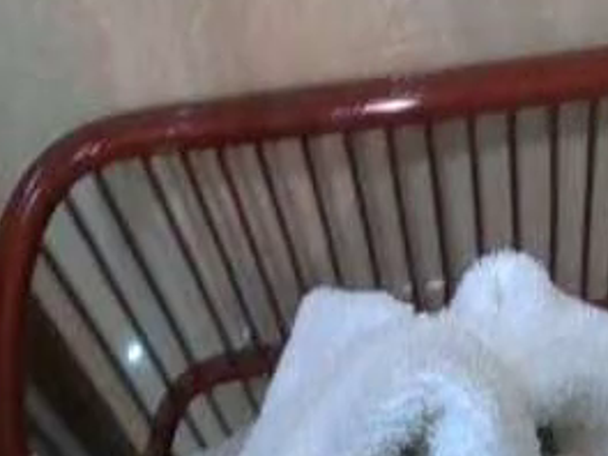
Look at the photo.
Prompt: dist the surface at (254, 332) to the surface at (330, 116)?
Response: 0.159 meters.

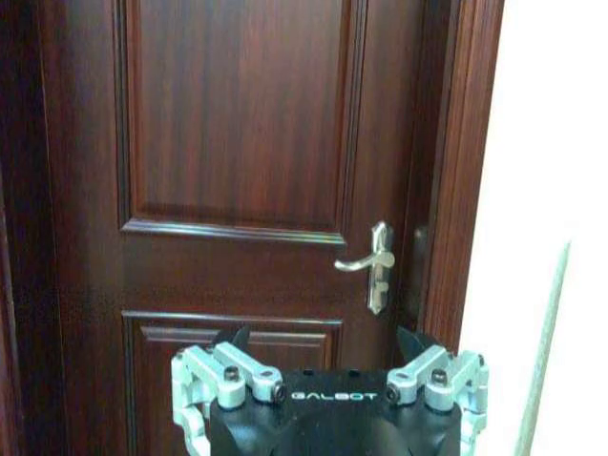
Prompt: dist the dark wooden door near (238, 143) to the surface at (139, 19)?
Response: 0.255 meters.

